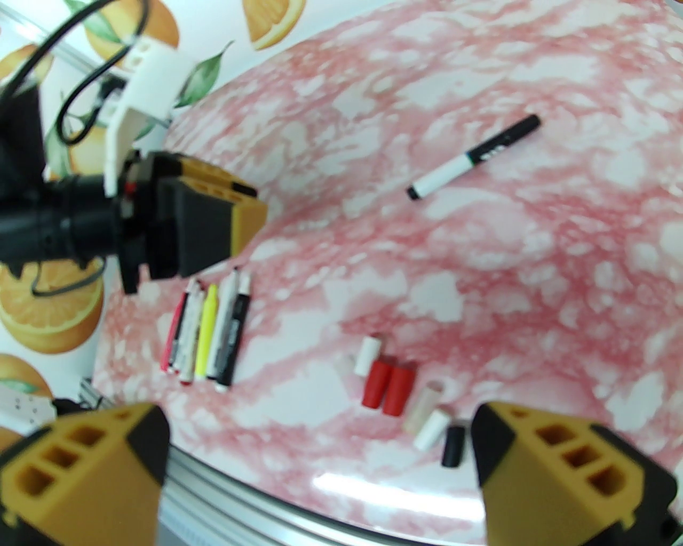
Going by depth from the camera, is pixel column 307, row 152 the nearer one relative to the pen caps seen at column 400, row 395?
no

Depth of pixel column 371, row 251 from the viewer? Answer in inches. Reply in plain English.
From the lens, pixel column 371, row 251 is about 12.7 in away.

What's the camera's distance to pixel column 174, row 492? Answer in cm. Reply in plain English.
Pixel column 174, row 492 lies at roughly 35.3 cm from the camera.

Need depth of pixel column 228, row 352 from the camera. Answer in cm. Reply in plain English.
The depth of pixel column 228, row 352 is 36.8 cm.

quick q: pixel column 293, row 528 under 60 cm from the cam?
yes

